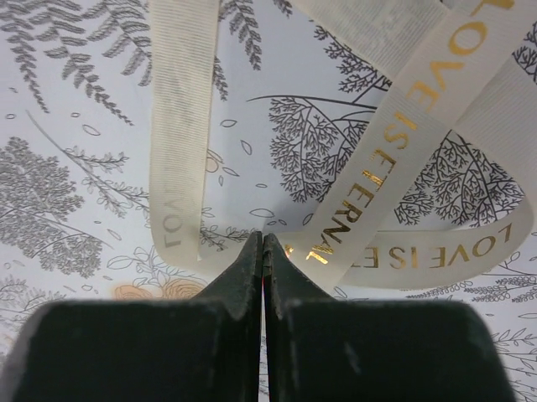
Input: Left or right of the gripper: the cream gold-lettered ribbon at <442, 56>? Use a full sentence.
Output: In the photo, the cream gold-lettered ribbon at <442, 56> is found to the right of the gripper.
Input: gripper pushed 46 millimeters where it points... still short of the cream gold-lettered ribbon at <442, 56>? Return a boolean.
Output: False
